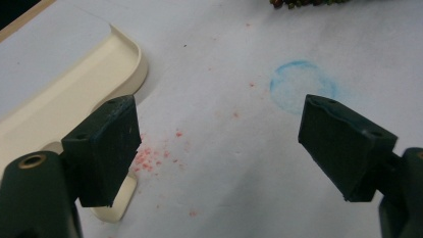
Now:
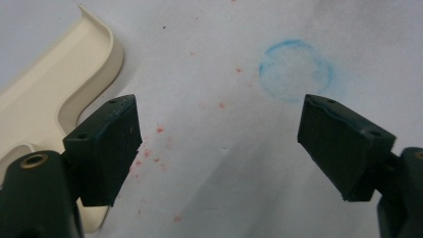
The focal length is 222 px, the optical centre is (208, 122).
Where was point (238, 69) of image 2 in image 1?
[251, 84]
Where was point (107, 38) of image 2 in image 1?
[134, 52]
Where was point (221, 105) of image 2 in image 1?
[235, 115]
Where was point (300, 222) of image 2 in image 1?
[305, 219]
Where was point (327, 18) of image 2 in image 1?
[331, 44]
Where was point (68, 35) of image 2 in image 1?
[98, 49]
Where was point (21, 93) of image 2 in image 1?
[53, 98]
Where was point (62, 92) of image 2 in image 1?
[90, 98]
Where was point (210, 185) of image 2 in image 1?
[224, 184]
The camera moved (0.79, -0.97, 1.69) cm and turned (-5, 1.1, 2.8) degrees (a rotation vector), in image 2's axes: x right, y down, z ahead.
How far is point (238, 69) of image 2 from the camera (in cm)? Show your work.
Match in image 1: (251, 84)
Lens distortion: small
Corrected for the turn = (251, 84) rotated by (5, -1.1, -2.8) degrees = (245, 62)
Parallax in x = 245 - 238 = 7 px, too small to triangulate
Depth ≈ 15.6 cm
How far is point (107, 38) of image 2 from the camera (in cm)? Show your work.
Match in image 1: (134, 52)
Lens distortion: small
Corrected for the turn = (134, 52) rotated by (5, -1.1, -2.8) degrees = (123, 33)
Parallax in x = 123 - 107 = 16 px
Pixels from centre = 123 - 208 = -85 px
Depth = (focal length * move right - pixels from centre * move ahead) / parallax = (222 * 0.79 - (-85) * 1.69) / 16 = (175.38 - (-143.65)) / 16 = 319.03 / 16 = 19.9 cm
